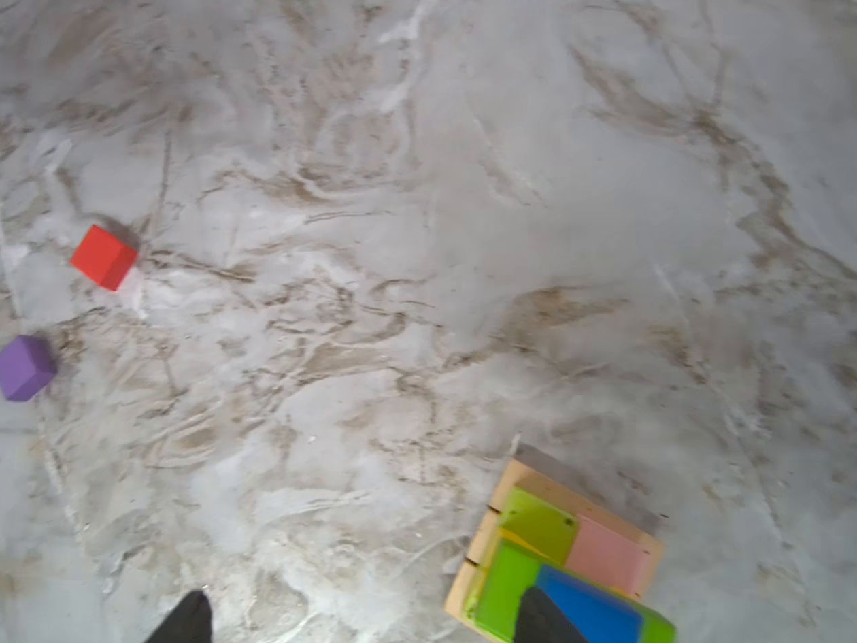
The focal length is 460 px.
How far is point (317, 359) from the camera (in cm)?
27.0
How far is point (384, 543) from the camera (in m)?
0.246
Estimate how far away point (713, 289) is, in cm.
23.2
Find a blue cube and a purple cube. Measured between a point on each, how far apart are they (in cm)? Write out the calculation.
Blue cube: at (591, 616), depth ≈ 14.4 cm
Purple cube: at (23, 367), depth ≈ 29.5 cm
Difference across the image ≈ 29.9 cm
Depth difference = 29.5 - 14.4 = 15.1 cm
Distance = √(difference across the image² + depth difference²) = √(29.9² + 15.1²) = 33.5 cm
